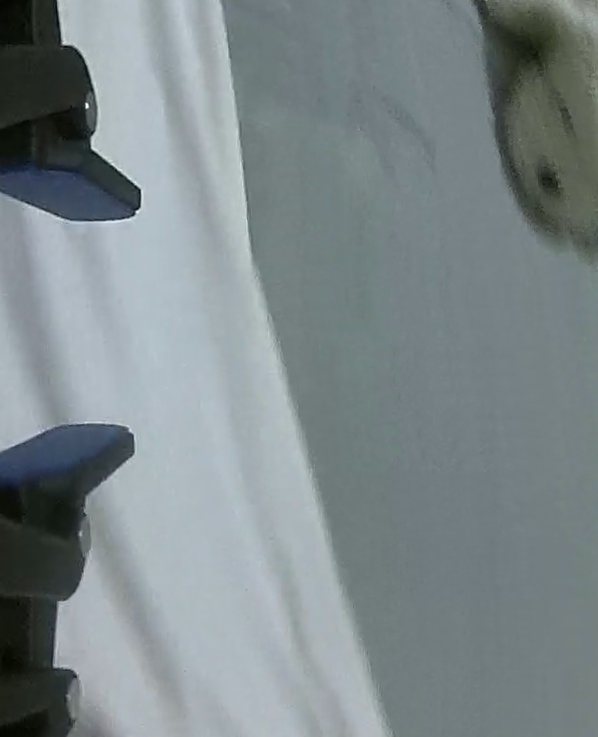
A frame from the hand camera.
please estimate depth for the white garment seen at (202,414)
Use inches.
10.1in from the camera.
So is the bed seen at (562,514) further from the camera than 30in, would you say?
no
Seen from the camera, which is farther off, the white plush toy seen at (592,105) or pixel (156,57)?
My answer is the white plush toy seen at (592,105).
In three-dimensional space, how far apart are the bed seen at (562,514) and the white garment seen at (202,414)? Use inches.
~10.8in
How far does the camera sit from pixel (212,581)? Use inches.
Estimated at 9.7in.
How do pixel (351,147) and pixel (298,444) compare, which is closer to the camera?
It looks like pixel (298,444) is nearer.
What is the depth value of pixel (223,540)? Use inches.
Somewhere near 10.0in.
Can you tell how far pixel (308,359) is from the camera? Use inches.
Maybe 11.6in.
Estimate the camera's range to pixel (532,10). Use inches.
Approximately 17.5in.
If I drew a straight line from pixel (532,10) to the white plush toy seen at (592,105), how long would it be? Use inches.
approx 3.6in
